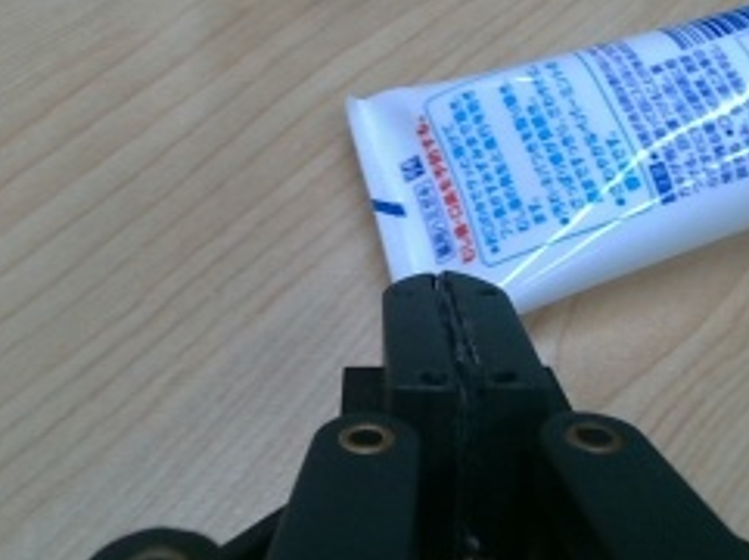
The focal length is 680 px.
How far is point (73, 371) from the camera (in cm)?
13.1
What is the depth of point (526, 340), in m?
0.084
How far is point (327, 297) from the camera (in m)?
0.137
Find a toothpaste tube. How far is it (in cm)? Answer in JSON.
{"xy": [567, 166], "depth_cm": 12.6}
